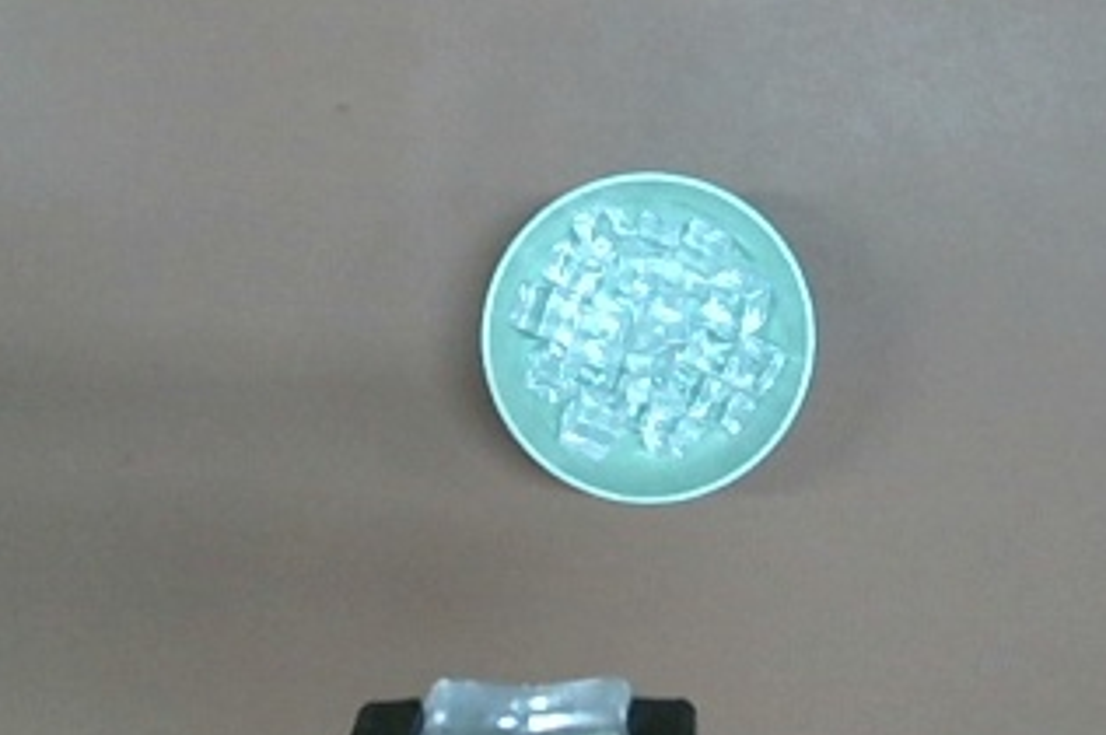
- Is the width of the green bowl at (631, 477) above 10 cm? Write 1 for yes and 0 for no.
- 1
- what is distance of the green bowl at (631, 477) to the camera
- 573 mm from the camera.
